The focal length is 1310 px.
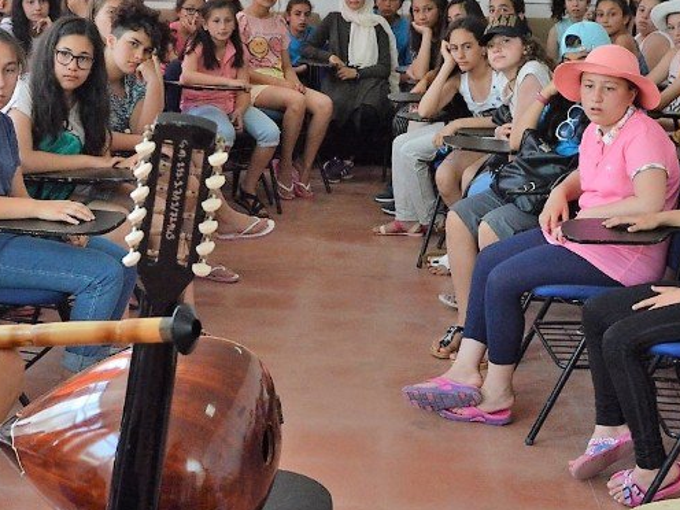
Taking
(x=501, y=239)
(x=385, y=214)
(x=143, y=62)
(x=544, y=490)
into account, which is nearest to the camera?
(x=544, y=490)

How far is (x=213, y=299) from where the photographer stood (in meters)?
5.05

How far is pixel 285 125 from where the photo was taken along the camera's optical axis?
7.30 m

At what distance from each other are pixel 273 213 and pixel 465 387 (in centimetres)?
306

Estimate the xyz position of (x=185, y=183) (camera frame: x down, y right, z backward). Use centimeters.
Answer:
(-7, -16, -136)

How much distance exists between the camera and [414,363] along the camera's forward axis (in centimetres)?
434

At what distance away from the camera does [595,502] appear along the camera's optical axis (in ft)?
10.8

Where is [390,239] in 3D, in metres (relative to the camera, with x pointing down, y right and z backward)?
(-0.08, 0.23, -6.21)

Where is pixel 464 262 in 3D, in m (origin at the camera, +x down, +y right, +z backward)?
(0.02, 0.42, -4.45)

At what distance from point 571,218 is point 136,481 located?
281 cm

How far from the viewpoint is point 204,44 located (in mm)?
6761

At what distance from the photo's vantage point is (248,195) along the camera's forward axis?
679 cm

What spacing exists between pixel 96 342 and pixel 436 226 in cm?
533

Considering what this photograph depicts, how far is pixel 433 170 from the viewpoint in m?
6.26

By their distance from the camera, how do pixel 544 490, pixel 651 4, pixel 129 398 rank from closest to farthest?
pixel 129 398 < pixel 544 490 < pixel 651 4

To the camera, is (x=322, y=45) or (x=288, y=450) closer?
(x=288, y=450)

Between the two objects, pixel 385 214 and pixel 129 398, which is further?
pixel 385 214

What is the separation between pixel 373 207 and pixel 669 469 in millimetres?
3862

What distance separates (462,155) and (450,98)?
0.27 meters

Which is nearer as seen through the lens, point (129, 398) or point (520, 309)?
point (129, 398)

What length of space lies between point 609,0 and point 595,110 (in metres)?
4.42

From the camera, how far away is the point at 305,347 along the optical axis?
4.48m

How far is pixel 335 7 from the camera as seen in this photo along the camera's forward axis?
9.33 meters
